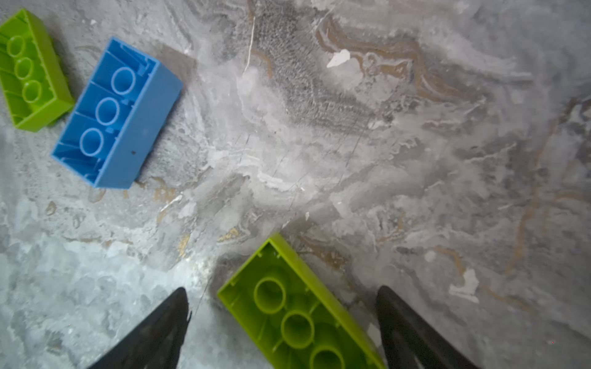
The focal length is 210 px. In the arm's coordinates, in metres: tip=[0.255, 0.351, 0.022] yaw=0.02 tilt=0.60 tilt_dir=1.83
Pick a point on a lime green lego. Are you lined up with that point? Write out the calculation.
Lime green lego: pixel (297, 322)
Spot straight below the gripper: (284, 299)
Gap right in the image ≈ 0.007 m
Gap up in the image ≈ -0.006 m
Image right, in the arm's axes = (cos(yaw), sin(yaw)) = (cos(0.02), sin(0.02)) = (1.000, 0.020)
Image up, in the arm's axes = (-sin(yaw), cos(yaw)) = (-0.020, 1.000)
Move = gap right × image right + gap up × image up = 0.007 × (1.000, 0.020) + (-0.006) × (-0.020, 1.000) = (0.007, -0.006) m
Target = tip + move = (0.255, 0.351) + (0.007, -0.006) = (0.262, 0.345) m
Length of the move = √(0.007² + (-0.006)²) = 0.009 m
Lined up (within 0.02 m)? 0.009 < 0.02, so yes
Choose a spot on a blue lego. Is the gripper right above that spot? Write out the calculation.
Blue lego: pixel (112, 112)
Spot straight below the gripper: (284, 299)
Gap right in the image ≈ -0.089 m
Gap up in the image ≈ 0.085 m
Image right, in the arm's axes = (cos(yaw), sin(yaw)) = (cos(0.02), sin(0.02)) = (1.000, 0.020)
Image up, in the arm's axes = (-sin(yaw), cos(yaw)) = (-0.020, 1.000)
Move = gap right × image right + gap up × image up = -0.089 × (1.000, 0.020) + 0.085 × (-0.020, 1.000) = (-0.091, 0.083) m
Target = tip + move = (0.255, 0.351) + (-0.091, 0.083) = (0.164, 0.434) m
Length of the move = √((-0.091)² + 0.083²) = 0.123 m
Lined up (within 0.02 m)? 0.123 ≥ 0.02, so no
